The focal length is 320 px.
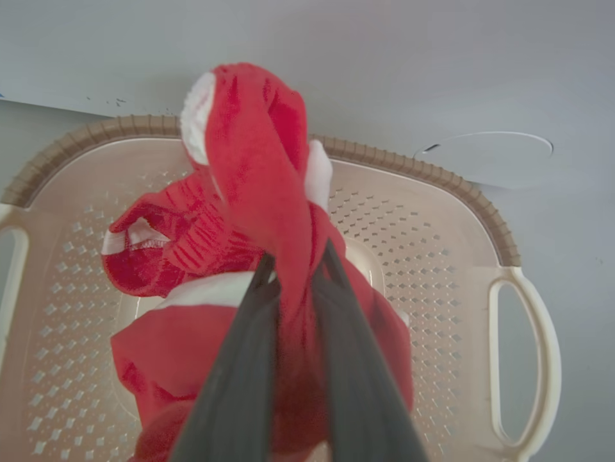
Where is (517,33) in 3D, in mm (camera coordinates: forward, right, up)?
(154, 106, 101)

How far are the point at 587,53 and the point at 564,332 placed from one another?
37.3 centimetres

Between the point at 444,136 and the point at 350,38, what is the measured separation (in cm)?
13.4

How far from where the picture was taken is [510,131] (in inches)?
9.70

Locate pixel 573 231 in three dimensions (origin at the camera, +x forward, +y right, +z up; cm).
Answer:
(42.8, 36.7, -0.1)

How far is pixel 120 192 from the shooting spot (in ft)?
0.711

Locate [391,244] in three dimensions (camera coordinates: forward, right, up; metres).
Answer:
(0.306, 0.081, -0.014)

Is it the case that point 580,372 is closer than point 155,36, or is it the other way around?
point 155,36

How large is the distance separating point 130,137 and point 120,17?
6.8cm

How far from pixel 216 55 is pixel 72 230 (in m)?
0.143

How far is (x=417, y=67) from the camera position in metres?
0.189

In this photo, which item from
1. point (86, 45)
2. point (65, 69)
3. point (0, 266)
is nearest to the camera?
point (86, 45)

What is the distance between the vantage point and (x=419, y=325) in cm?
29.3

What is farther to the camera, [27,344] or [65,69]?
[65,69]

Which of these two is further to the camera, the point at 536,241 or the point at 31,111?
the point at 536,241

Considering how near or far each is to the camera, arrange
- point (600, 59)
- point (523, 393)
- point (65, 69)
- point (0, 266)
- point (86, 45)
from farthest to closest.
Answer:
point (523, 393) > point (0, 266) > point (65, 69) > point (86, 45) > point (600, 59)

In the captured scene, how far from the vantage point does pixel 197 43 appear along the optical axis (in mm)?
190

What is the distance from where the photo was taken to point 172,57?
0.205m

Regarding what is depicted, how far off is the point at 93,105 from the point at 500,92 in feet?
1.094

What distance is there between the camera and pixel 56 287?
0.191 m

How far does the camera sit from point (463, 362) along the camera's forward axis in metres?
0.243

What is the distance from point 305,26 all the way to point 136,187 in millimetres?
158

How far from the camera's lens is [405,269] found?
1.014 ft
